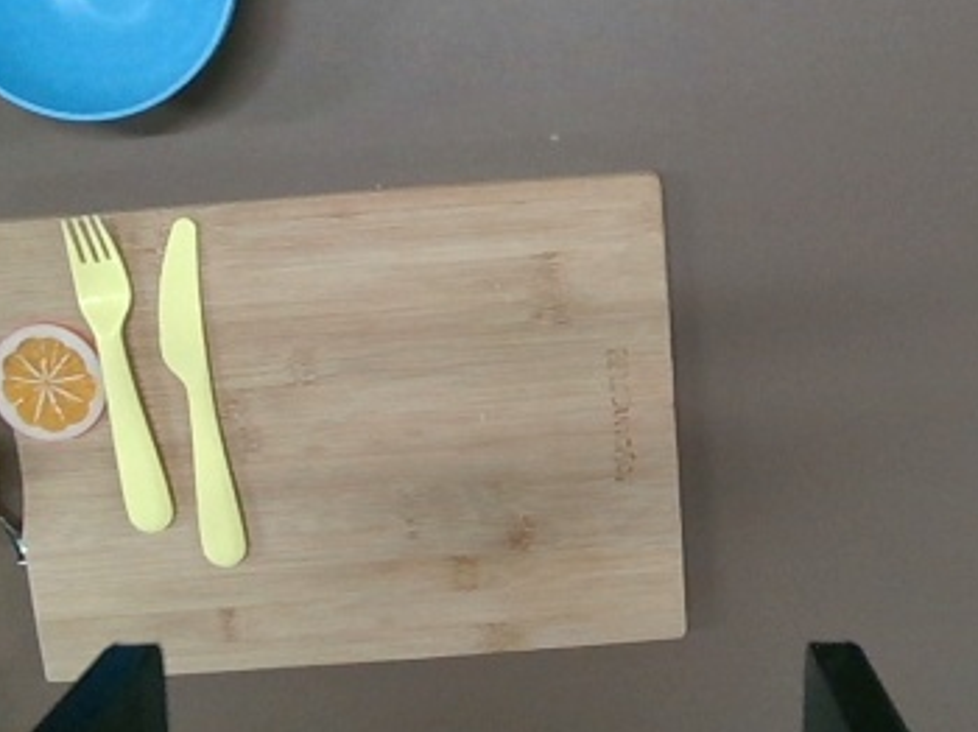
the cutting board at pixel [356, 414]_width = 32.6 centimetres
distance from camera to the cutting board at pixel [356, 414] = 53.1 centimetres
